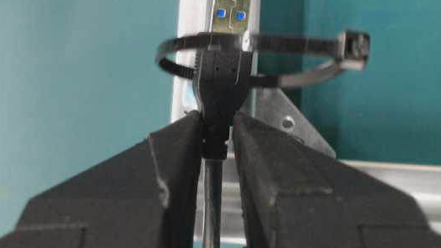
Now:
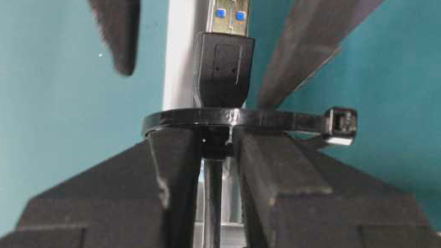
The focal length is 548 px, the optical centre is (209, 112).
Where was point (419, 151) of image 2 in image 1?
[434, 95]
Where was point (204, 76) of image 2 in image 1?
moved
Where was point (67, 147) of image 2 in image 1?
[80, 86]
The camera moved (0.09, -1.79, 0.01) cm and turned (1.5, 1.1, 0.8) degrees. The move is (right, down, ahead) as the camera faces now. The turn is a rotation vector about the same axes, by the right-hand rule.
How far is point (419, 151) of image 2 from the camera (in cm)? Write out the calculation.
Match in image 1: (434, 95)
Lens distortion: small
Corrected for the turn = (434, 95) rotated by (-1.5, -1.1, -0.8) degrees = (422, 106)
Disparity in y = 106 - 151 = -45 px
Pixels from centre = 106 - 112 = -6 px
Depth = (focal length × move down - pixels from centre × move ahead) / disparity = (548 × (-1.79) - (-6) × 0.01) / (-45) = (-980.92 - (-0.06)) / (-45) = -980.86 / (-45) = 21.8 cm
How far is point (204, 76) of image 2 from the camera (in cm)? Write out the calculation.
Match in image 1: it moved, so can't triangulate
Depth by eye ≈ 16.1 cm
